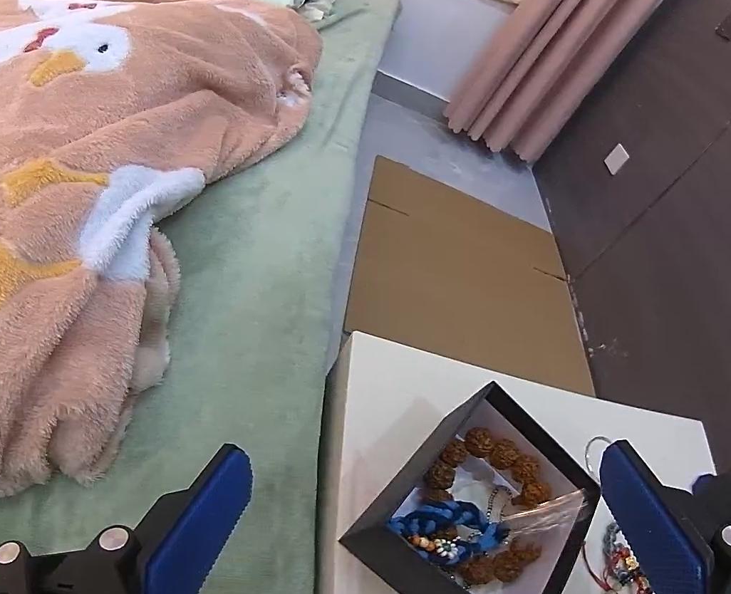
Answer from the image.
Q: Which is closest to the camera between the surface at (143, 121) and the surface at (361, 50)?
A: The surface at (143, 121)
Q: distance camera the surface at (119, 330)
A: 0.202 m
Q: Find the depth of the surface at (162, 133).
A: 0.273 m
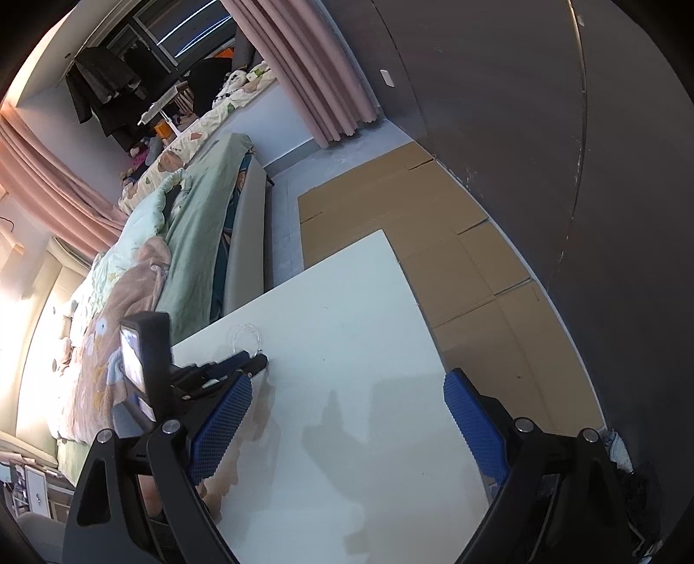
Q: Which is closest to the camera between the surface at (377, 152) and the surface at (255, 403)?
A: The surface at (255, 403)
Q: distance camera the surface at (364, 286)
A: 0.283 m
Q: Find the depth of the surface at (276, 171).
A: 1.616 m
